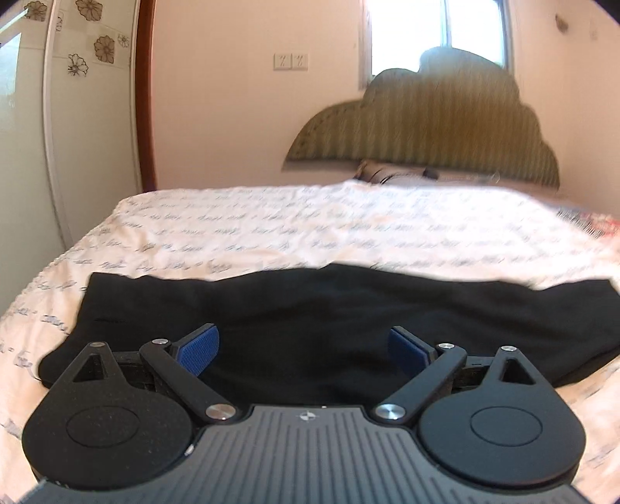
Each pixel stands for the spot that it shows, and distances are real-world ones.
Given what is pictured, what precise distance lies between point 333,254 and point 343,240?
0.05 meters

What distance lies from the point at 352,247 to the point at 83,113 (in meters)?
1.07

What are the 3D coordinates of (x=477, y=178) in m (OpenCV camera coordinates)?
(0.929, -0.452, 1.330)

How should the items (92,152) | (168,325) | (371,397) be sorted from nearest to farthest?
(371,397) → (168,325) → (92,152)

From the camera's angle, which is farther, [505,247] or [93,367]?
[505,247]

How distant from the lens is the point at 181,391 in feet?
0.22

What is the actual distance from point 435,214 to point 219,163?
1.21 meters

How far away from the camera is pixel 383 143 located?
140.7cm

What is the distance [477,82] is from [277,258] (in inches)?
68.74

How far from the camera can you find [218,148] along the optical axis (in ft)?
4.57

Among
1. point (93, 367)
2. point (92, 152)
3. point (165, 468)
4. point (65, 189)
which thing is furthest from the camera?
point (92, 152)

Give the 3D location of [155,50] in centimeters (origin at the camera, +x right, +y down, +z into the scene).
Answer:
(-81.1, -113.2, 108.1)

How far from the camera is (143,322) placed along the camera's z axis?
9.14 inches

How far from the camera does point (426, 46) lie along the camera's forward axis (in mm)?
1226

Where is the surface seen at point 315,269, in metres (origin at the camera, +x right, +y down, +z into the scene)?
(0.011, 0.010, 0.346)

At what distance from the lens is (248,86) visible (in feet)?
4.13

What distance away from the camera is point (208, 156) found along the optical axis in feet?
4.61

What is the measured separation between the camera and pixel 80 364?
7.0cm

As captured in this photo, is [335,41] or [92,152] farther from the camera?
[335,41]

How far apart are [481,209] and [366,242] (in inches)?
16.85

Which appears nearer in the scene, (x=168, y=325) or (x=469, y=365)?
(x=469, y=365)

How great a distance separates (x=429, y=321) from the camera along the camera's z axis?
0.27 m

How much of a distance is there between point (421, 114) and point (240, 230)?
1.36 m
